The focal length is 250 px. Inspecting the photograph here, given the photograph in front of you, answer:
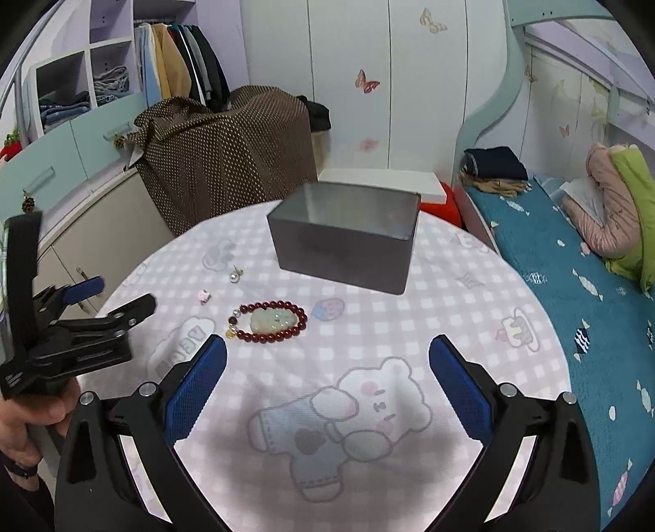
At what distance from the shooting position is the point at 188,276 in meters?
0.292

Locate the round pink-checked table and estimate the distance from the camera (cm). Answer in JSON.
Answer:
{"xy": [430, 323], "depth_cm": 21.3}

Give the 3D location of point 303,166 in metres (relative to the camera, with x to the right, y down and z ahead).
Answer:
(-0.094, -0.395, 0.940)

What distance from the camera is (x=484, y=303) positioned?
0.723ft

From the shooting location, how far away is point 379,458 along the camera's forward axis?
0.133 metres

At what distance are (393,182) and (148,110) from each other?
1.151m

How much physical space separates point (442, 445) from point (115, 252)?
944 millimetres

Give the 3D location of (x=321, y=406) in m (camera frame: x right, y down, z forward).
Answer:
(-0.004, 0.104, 0.168)

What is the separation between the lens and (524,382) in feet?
0.491

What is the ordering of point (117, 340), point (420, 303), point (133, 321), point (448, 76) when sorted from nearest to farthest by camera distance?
1. point (117, 340)
2. point (133, 321)
3. point (420, 303)
4. point (448, 76)

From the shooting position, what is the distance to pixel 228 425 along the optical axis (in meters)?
0.156

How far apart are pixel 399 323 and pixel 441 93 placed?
1287 millimetres

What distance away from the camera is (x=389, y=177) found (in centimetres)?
122.2

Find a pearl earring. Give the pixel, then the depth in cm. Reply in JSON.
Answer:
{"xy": [235, 275], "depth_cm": 28.2}

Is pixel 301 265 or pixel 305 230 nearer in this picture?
pixel 305 230

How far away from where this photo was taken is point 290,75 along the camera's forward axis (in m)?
1.030

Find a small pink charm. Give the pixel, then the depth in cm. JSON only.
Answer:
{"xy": [204, 295], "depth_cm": 25.4}

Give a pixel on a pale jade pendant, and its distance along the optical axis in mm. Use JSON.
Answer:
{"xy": [270, 321], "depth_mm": 224}

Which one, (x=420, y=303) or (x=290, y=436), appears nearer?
(x=290, y=436)

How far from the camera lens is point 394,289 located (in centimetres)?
24.1

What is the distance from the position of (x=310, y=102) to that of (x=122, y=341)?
45.91 inches

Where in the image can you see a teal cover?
(573, 262)

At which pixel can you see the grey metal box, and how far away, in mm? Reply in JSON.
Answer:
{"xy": [346, 243], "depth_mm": 225}
